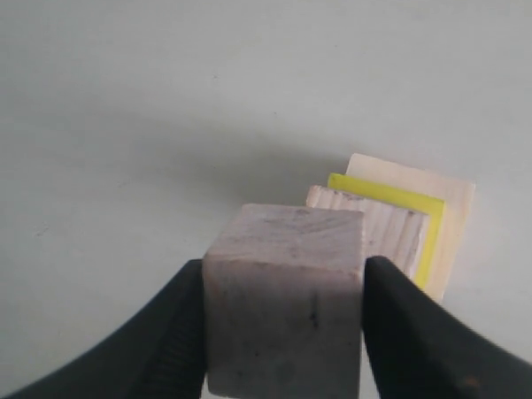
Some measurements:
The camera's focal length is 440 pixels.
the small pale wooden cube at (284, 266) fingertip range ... 2.5cm
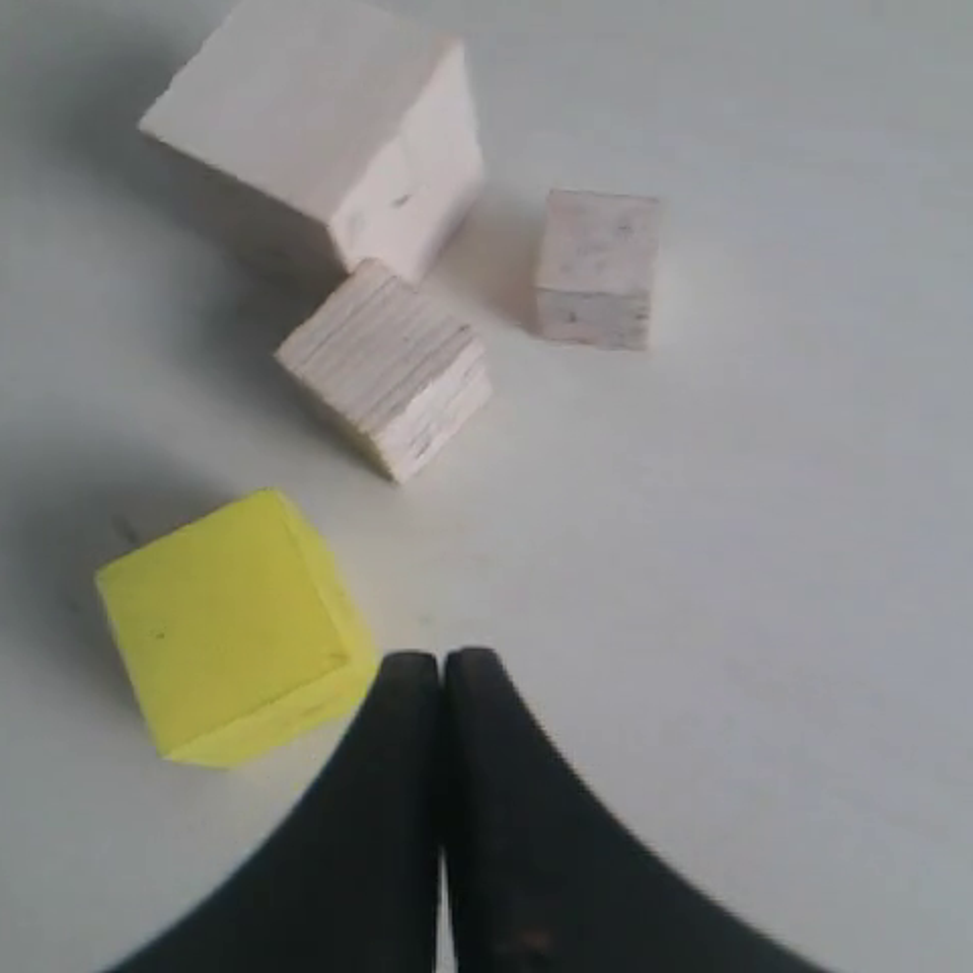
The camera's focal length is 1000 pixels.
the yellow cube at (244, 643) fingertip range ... 17.5cm
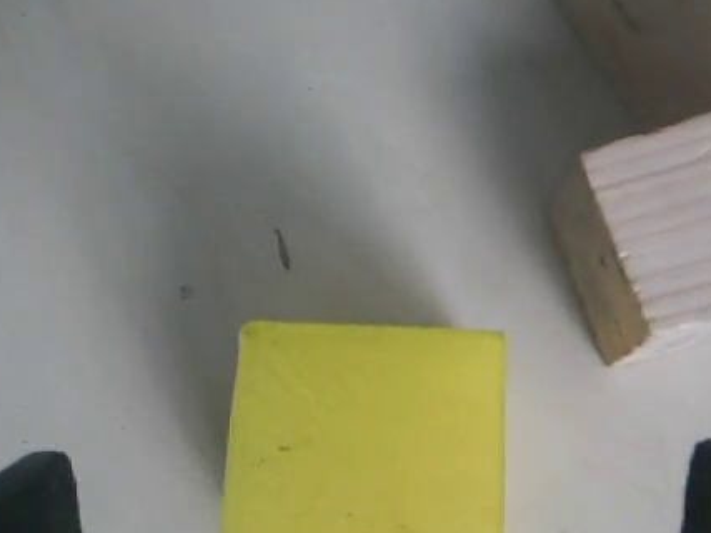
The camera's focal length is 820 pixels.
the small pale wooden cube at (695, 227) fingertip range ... 11.6cm
